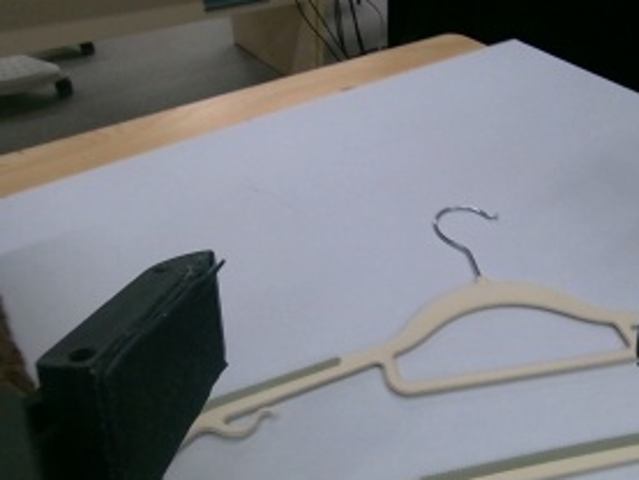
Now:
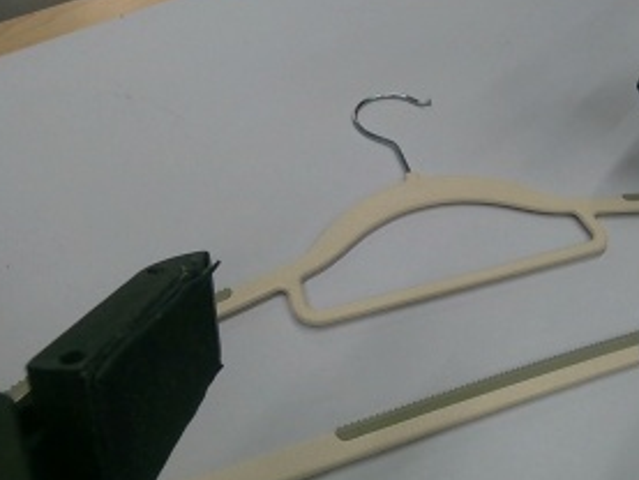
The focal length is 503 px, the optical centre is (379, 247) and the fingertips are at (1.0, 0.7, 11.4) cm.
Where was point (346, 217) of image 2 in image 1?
[429, 309]
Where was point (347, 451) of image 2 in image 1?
out of view
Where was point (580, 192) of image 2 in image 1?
[620, 306]
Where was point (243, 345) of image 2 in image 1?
[346, 405]
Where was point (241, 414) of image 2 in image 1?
[345, 459]
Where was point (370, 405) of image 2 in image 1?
[447, 463]
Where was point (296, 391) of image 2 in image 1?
[389, 445]
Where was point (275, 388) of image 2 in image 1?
[372, 442]
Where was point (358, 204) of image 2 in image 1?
[439, 299]
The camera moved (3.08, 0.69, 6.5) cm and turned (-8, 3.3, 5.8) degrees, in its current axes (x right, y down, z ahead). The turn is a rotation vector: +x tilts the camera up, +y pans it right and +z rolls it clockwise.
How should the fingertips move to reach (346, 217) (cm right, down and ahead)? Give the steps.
Same point in image 1: (429, 309)
Lens distortion: small
With the camera's turn undone = (429, 309) rotated by (8, -3.3, -5.8) degrees = (402, 235)
Parallax in x = 402 - 346 = 56 px
Pixels from centre = 402 - 379 = 23 px
Depth = (focal length * move right - pixels from centre * move ahead) / parallax = (503 * 3.08 - 23 * 6.5) / 56 = (1549.24 - 149.5) / 56 = 1399.74 / 56 = 25.0 cm
Right of the camera = (x - centre x) * depth / focal length = (346 - 379) * 25.0 / 503 = -1.6 cm
Down from the camera = (y - centre y) * depth / focal length = (217 - 247) * 25.0 / 503 = -1.5 cm
From the fingertips = (right, down, depth) - fingertips = (-1.6, -1.5, 25.0) - (1.0, 0.7, 11.4) = (-2.6, -2.2, 13.6) cm
Between the fingers? no
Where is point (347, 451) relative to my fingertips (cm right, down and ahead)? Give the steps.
Same point in image 1: out of view, so can't triangulate
Depth by eye ~ 17.6 cm
Right of the camera = (x - centre x) * depth / focal length = (347 - 379) * 17.6 / 503 = -1.1 cm
Down from the camera = (y - centre y) * depth / focal length = (451 - 247) * 17.6 / 503 = 7.1 cm
From the fingertips = (right, down, depth) - fingertips = (-1.1, 7.1, 17.6) - (1.0, 0.7, 11.4) = (-2.1, 6.4, 6.2) cm
Between the fingers? no
